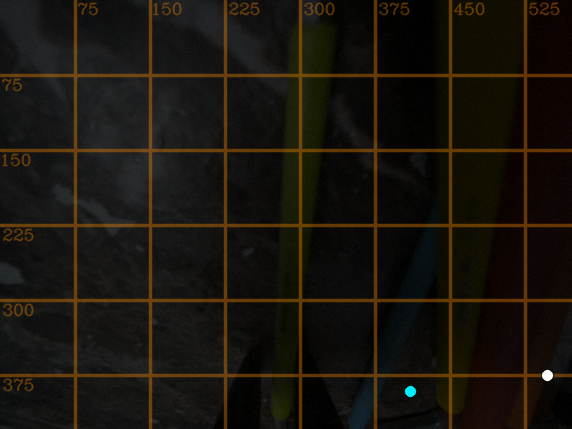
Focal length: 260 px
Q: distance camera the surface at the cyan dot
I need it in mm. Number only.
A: 104
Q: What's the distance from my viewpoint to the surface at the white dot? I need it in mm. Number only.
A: 98
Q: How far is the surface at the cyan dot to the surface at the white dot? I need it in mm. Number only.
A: 48
